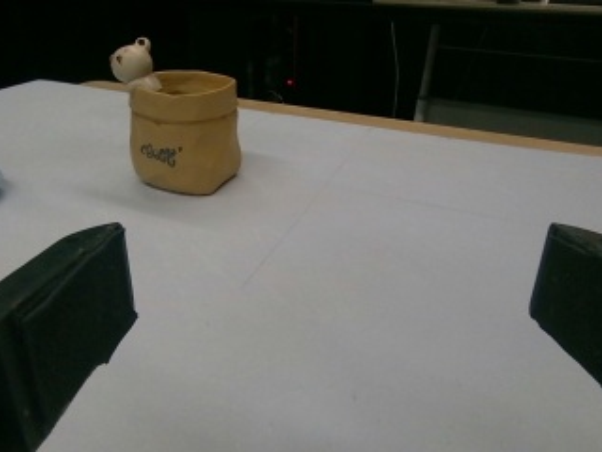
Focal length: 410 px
<question>Report the depth value at the surface at 570,434. [centimetres] Format: JSON</question>
<answer>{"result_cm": 15.7}</answer>
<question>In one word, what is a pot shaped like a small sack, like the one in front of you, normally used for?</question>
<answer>Planting</answer>
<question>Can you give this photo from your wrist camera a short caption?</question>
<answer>Small pot on a white table</answer>
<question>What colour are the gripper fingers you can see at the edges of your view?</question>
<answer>Dark green to black</answer>
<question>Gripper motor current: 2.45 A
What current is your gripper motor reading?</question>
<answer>2.45 A</answer>
<question>distance from camera to the surface at 190,375? [centimetres] Format: JSON</question>
<answer>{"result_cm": 17.5}</answer>
